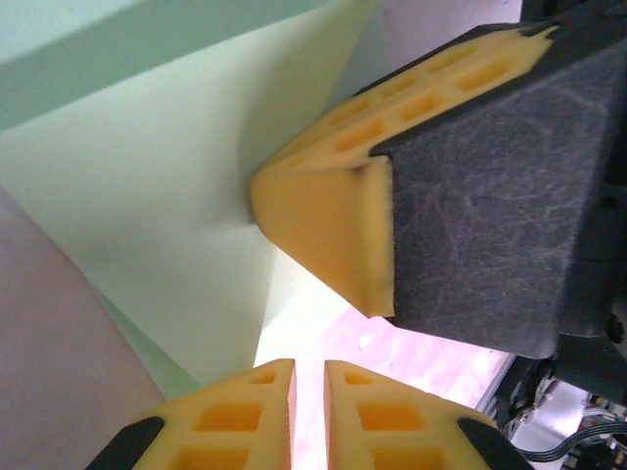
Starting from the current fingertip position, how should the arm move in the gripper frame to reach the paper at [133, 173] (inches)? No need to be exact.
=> left 1 in, up 2 in and forward 0 in
